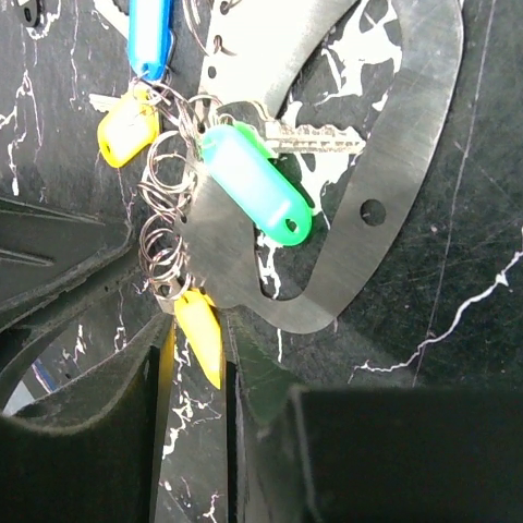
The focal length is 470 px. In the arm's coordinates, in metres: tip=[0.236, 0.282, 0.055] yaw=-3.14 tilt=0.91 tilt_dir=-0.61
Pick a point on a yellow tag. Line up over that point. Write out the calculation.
Yellow tag: pixel (130, 125)
Spot straight below the gripper: (275, 284)
Offset right in the picture ≈ -0.077 m
Offset up in the picture ≈ 0.051 m
Picture right, in the arm's axes = (cos(yaw), sin(yaw)) = (cos(-3.14), sin(-3.14)) = (-1.000, -0.002)
Picture up, in the arm's axes = (-sin(yaw), cos(yaw)) = (0.002, -1.000)
Move = offset right · picture right + offset up · picture up = -0.077 · (-1.000, -0.002) + 0.051 · (0.002, -1.000) = (0.077, -0.051) m
Target = tip + move = (0.236, 0.282) + (0.077, -0.051) = (0.313, 0.231) m
Distance to move = √(0.077² + (-0.051)²) = 0.092 m
Lined up before the move (within 0.02 m)? 0.092 ≥ 0.02, so no
